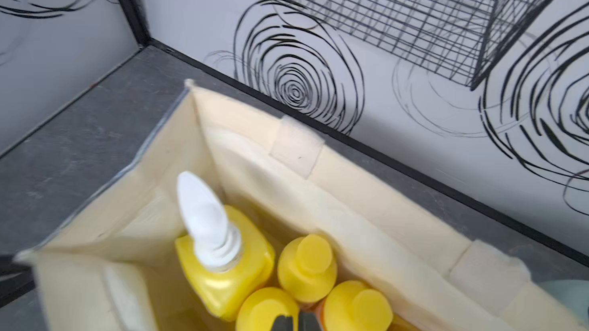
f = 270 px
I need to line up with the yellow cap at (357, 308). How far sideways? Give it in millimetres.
That's 44 millimetres right.
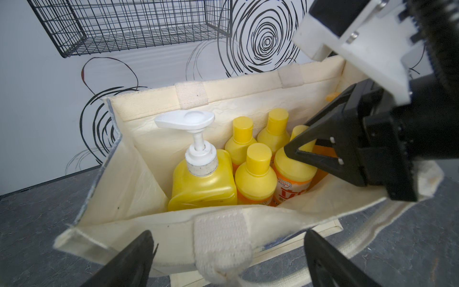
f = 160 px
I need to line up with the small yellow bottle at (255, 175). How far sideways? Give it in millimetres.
That's 33 millimetres right.
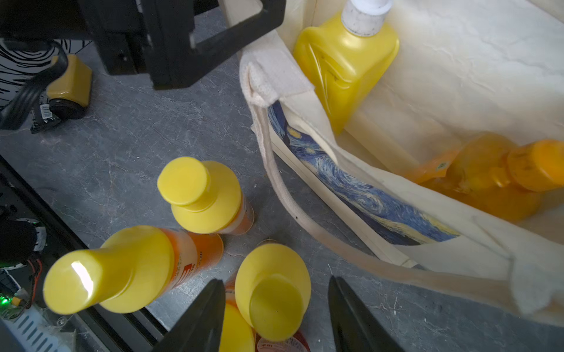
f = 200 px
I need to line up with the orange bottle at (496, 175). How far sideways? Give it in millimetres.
That's 192 millimetres right.
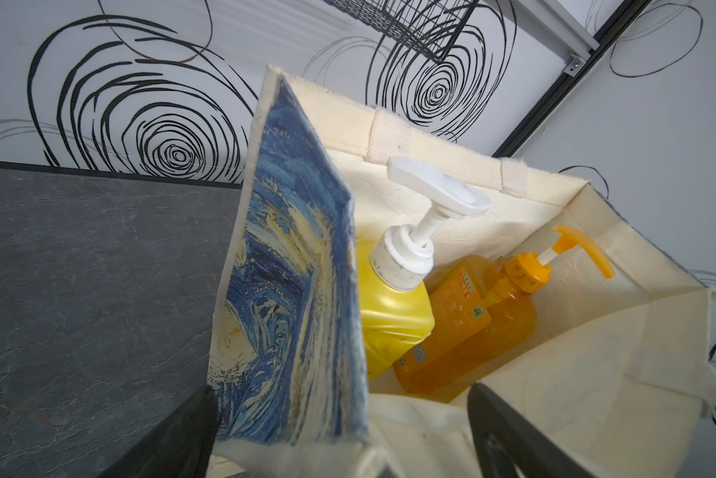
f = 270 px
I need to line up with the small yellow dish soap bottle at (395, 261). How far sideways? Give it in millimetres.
That's 31 millimetres right.
